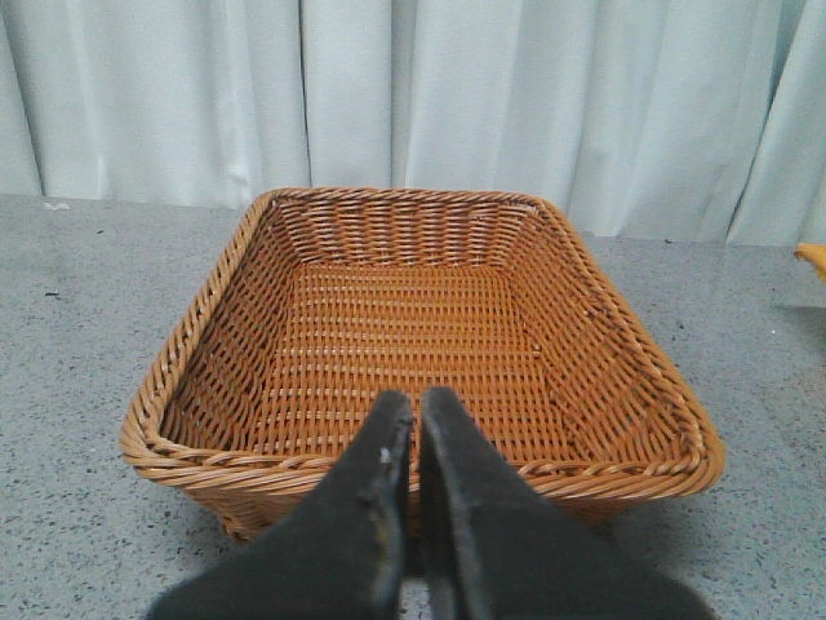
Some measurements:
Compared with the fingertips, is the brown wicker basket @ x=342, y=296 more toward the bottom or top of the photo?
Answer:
The brown wicker basket @ x=342, y=296 is closer to the top edge than the fingertips.
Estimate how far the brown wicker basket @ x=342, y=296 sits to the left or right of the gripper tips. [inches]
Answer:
Probably 1.9 in to the left.
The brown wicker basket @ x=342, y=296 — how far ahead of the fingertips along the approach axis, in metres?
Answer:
Estimated 0.342 m.
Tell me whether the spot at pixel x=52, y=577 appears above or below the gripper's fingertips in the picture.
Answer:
The spot at pixel x=52, y=577 appears below the gripper's fingertips in the picture.
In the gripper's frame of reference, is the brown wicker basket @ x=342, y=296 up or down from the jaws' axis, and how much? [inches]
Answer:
The gripper should go 4.0 in down.
